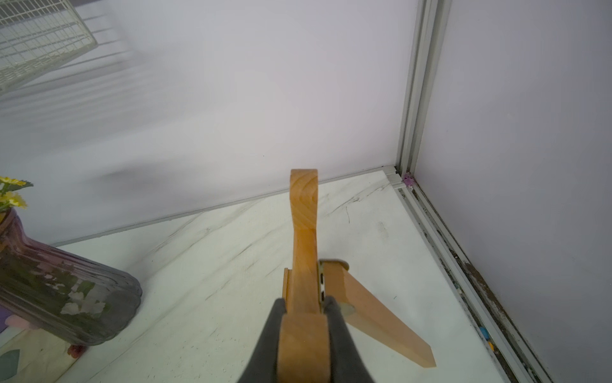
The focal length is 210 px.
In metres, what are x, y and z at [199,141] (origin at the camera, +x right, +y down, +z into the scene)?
(-0.197, -0.082, 0.409)

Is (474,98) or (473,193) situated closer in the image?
(474,98)

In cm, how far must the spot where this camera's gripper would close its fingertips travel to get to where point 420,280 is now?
29.2

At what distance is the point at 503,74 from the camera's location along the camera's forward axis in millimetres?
242

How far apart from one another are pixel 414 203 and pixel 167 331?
1.567 ft

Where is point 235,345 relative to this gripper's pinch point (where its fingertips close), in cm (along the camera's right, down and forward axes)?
(-9.6, 15.9, 20.9)

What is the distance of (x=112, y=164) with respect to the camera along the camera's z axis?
0.417 m

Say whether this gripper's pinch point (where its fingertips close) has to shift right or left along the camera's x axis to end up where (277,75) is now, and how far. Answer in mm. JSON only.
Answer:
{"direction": "left", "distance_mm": 41}

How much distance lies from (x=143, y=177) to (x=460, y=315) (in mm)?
588

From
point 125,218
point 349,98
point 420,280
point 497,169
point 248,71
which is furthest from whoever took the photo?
point 125,218

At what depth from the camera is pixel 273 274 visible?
0.363m

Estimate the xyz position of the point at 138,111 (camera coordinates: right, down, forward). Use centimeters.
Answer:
(-27.5, -11.9, 36.0)

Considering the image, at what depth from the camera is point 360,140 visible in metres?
0.450

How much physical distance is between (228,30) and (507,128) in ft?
1.244

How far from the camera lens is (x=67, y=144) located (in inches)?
15.03

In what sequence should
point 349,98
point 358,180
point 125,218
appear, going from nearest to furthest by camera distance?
point 349,98, point 358,180, point 125,218

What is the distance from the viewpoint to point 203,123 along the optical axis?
1.268ft

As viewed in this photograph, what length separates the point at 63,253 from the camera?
29.1 centimetres

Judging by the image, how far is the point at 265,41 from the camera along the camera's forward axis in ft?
1.046

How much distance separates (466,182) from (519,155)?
0.311 ft

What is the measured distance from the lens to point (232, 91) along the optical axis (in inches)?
14.11

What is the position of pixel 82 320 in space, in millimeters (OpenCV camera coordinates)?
(-307, 174, 299)

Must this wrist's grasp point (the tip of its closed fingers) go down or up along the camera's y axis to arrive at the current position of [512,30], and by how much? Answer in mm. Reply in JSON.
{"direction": "up", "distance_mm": 203}

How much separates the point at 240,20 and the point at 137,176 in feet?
1.153

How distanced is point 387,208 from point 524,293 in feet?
0.664

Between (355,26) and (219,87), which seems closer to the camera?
(355,26)

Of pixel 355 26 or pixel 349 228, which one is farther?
pixel 349 228
